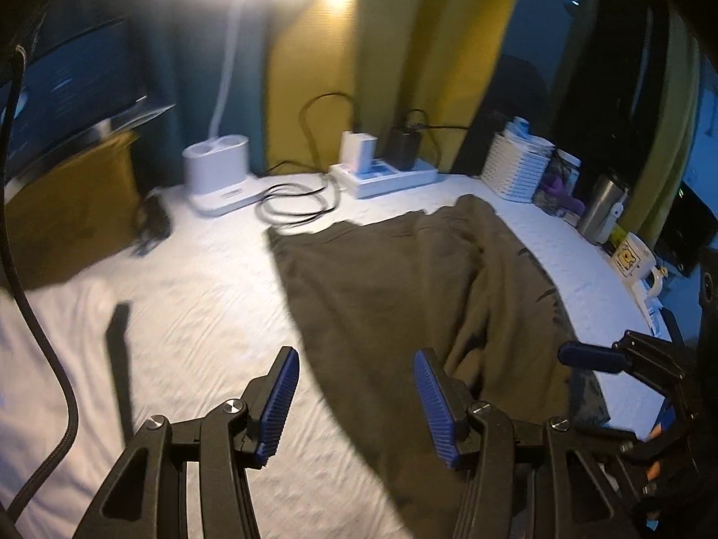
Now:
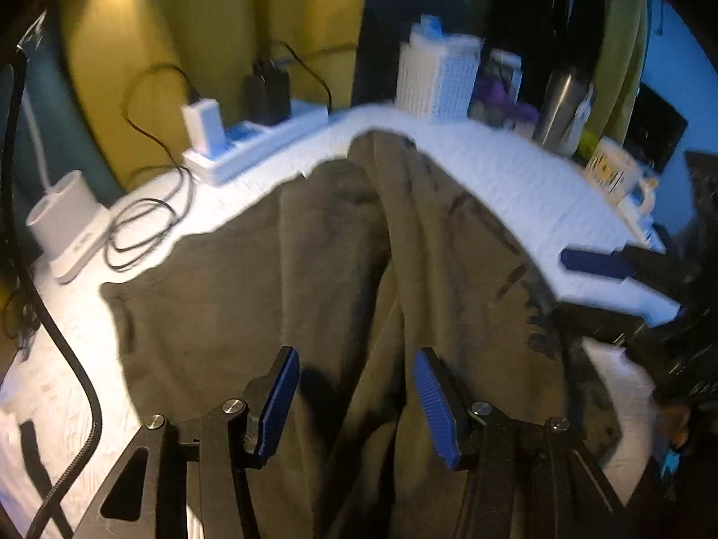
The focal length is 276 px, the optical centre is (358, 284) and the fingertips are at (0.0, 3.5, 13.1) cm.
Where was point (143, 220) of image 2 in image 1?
[295, 199]
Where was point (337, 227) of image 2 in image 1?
[456, 248]
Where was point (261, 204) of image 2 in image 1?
[399, 221]
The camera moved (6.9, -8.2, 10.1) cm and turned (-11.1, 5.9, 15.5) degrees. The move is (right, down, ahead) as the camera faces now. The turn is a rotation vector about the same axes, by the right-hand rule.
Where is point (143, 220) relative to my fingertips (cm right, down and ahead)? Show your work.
In image 1: (295, 199)
Lens distortion: too large to triangulate
Depth ≈ 22.1 cm
Right of the camera ≈ -22.8 cm
Down from the camera ≈ -6.8 cm
Offset = (right, down, depth) - fingertips = (-22.8, -6.8, 22.1) - (0.0, 3.5, 13.1) = (-22.8, -10.3, 9.0) cm
Between the fingers? no
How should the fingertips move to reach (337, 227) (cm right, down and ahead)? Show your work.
In image 1: (456, 248)
Lens distortion: too large to triangulate
Depth ≈ 18.2 cm
Right of the camera = (x - centre x) * depth / focal length = (337 - 358) * 18.2 / 276 = -1.4 cm
Down from the camera = (y - centre y) * depth / focal length = (227 - 284) * 18.2 / 276 = -3.8 cm
Offset = (right, down, depth) - fingertips = (-1.4, -3.8, 18.2) - (0.0, 3.5, 13.1) = (-1.4, -7.3, 5.1) cm
Between the fingers? no
